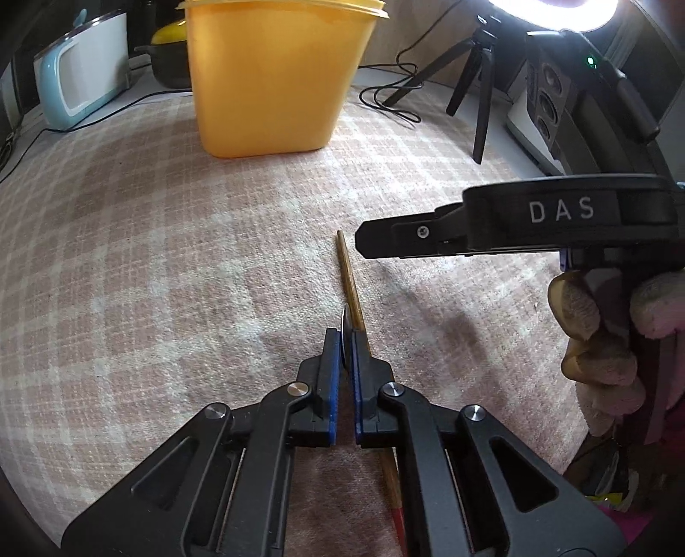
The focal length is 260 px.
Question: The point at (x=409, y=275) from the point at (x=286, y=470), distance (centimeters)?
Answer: About 14.3 cm

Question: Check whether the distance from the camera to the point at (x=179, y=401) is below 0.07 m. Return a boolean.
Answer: False

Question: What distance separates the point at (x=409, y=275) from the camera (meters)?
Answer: About 0.174 m

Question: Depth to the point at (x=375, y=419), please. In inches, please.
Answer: About 2.8 in

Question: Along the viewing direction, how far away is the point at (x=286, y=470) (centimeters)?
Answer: About 5.2 cm

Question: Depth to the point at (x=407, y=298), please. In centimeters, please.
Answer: About 16.5 cm

